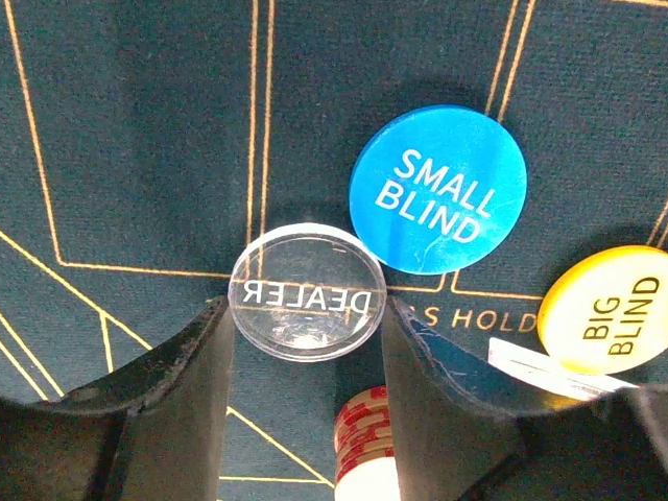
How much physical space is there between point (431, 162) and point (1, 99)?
4.54 inches

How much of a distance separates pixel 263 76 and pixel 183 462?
9.1cm

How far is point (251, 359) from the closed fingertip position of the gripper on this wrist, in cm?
3.3

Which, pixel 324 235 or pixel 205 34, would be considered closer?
pixel 205 34

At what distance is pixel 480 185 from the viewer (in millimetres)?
126

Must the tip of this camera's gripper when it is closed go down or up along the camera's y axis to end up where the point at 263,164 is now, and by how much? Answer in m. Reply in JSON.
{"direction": "up", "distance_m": 0.042}

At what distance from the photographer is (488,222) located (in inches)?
5.22

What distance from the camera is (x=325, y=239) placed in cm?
13.6

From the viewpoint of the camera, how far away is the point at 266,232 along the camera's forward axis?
137 millimetres

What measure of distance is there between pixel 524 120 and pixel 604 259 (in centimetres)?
5.4

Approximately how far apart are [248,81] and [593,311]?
13.0 cm

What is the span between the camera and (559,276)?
0.150 m

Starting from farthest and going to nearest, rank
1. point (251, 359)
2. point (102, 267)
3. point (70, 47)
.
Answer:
point (251, 359) → point (102, 267) → point (70, 47)

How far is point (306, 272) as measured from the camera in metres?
0.139

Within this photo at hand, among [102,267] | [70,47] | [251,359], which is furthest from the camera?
[251,359]

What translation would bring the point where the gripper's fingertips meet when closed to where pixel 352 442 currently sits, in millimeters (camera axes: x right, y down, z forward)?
(14, 48, 5)

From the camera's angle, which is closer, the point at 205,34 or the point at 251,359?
the point at 205,34

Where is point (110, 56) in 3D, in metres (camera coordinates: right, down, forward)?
(-0.057, -0.049, 0.111)

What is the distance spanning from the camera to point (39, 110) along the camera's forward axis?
0.116 meters

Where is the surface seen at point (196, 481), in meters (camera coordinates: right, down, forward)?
(-0.026, 0.043, 0.083)

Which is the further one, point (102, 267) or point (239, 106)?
point (102, 267)

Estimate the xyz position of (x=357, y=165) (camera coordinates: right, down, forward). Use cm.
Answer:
(0.6, -2.3, 12.3)

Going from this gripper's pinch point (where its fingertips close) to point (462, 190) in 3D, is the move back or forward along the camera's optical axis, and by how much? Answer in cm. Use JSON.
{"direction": "back", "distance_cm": 2.2}

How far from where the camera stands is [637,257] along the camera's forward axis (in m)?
0.142

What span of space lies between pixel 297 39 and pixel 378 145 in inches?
1.32

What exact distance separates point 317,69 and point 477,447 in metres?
0.095

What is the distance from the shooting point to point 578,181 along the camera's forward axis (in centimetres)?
13.4
